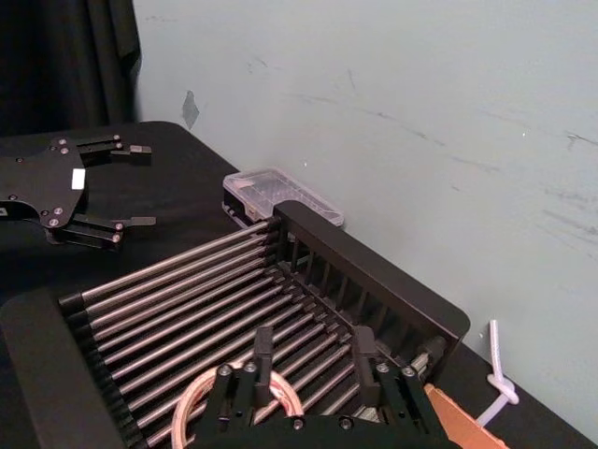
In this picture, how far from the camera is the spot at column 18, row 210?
Around 10.7 in.
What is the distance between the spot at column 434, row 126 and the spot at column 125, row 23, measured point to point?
About 30.3 in apart.
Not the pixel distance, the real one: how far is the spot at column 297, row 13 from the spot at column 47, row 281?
Just about 16.1 in.
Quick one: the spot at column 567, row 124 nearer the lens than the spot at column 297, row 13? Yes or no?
Yes.
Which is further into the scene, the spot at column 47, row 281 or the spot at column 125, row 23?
The spot at column 125, row 23 is the more distant one.
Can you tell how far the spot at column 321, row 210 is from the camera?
The camera is 18.3 in from the spot at column 321, row 210.
